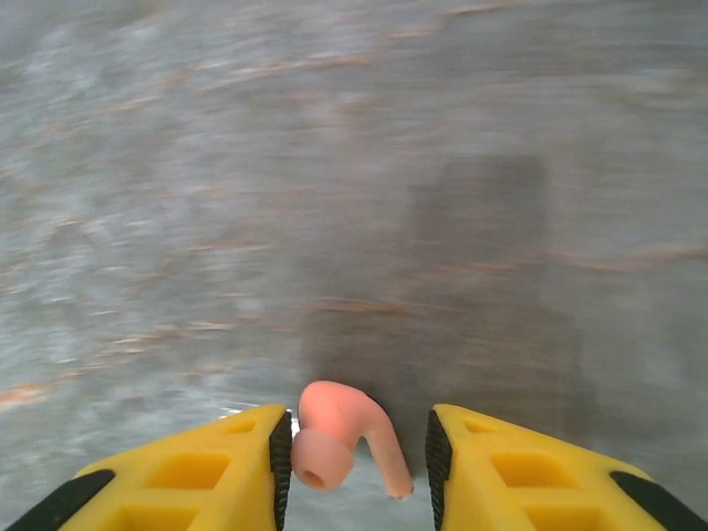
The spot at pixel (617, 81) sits 8.1 centimetres from the camera.
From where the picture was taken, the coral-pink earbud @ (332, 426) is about 9.3 centimetres away.
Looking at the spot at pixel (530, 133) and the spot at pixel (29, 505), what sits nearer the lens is the spot at pixel (530, 133).
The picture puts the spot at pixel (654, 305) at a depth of 8.3 centimetres.
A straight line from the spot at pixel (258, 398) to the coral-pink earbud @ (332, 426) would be 2.4 centimetres long.
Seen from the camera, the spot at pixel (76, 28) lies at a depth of 10.9 centimetres.
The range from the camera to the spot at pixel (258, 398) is 10.8 centimetres.
